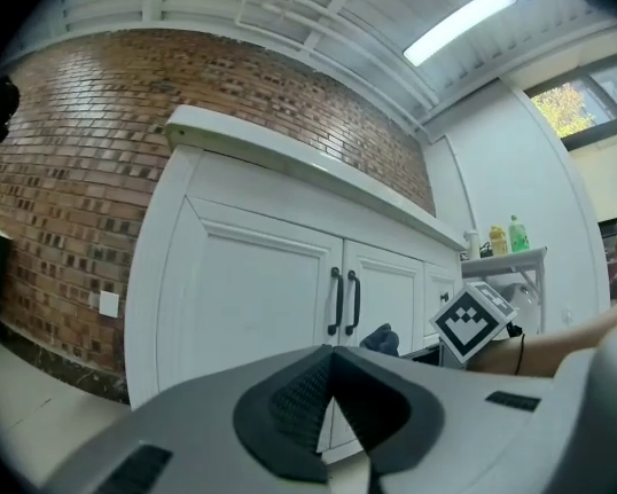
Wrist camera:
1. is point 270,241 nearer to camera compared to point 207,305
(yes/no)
no
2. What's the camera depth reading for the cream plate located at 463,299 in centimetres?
can't see any cream plate
